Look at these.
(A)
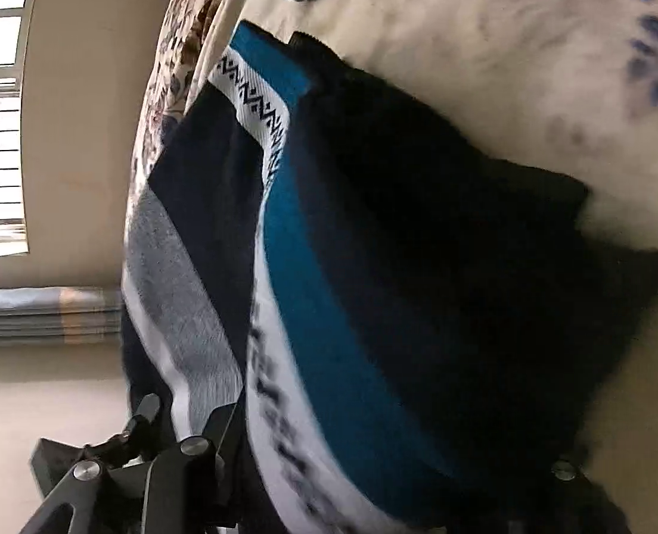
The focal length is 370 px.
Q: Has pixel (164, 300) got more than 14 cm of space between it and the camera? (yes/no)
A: Yes
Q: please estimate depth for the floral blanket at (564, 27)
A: 8.7 cm
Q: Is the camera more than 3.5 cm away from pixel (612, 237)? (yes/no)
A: Yes
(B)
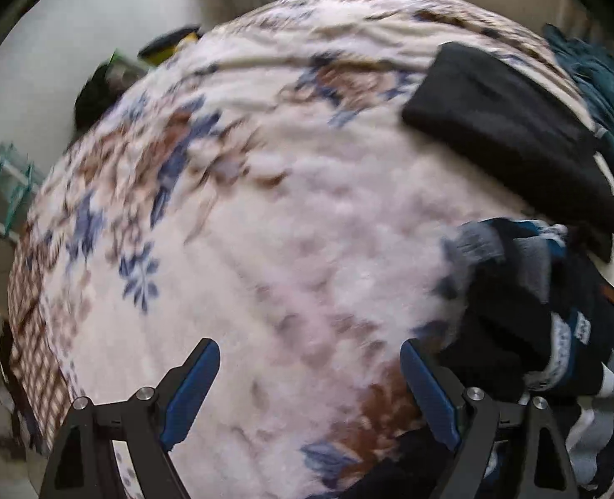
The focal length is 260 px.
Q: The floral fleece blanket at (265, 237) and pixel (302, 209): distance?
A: 3.5 cm
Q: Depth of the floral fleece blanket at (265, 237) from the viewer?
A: 19.1 cm
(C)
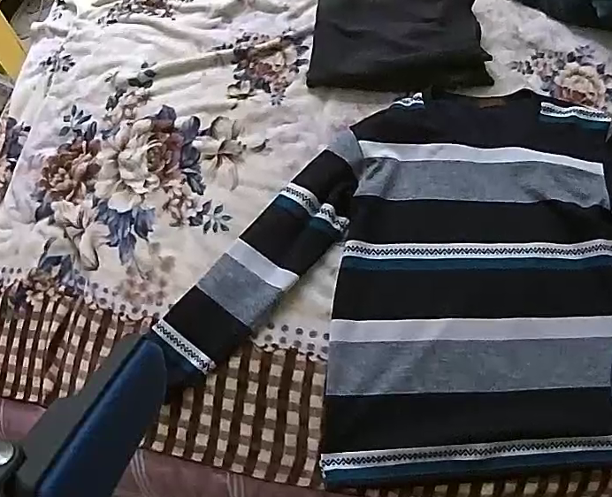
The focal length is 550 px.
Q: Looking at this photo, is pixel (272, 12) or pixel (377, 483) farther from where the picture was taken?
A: Pixel (272, 12)
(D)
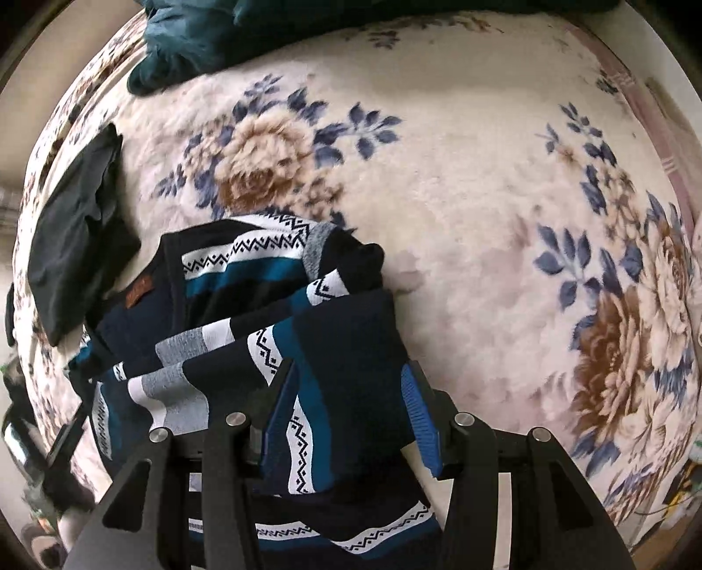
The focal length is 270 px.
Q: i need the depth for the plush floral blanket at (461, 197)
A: 19.1 cm
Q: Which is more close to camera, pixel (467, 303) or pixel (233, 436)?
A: Pixel (233, 436)
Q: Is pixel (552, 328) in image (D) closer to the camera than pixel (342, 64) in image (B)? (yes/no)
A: Yes
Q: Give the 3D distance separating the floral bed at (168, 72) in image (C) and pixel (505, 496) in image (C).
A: 106.3 cm
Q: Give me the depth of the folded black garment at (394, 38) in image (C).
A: 105.8 cm
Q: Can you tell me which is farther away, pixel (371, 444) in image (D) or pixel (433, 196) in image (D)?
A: Pixel (433, 196) in image (D)
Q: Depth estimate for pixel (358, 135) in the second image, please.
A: 21.2 cm
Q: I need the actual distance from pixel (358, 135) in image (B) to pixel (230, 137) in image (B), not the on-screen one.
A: 13.4 cm
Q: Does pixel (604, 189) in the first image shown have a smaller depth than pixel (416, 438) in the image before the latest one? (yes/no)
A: Yes
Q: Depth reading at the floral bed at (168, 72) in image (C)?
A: 113.4 cm
